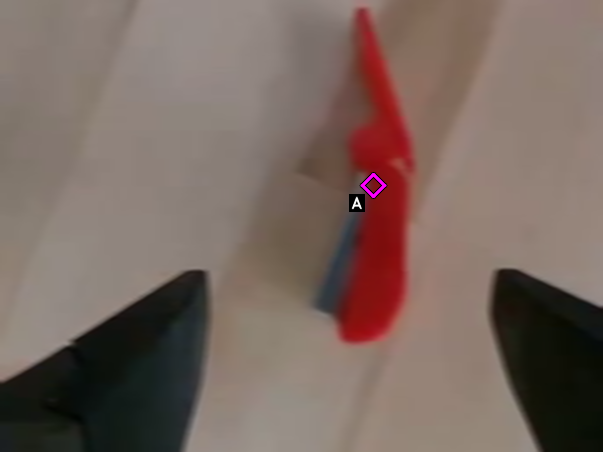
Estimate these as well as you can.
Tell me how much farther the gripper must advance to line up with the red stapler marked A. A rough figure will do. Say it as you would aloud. two centimetres
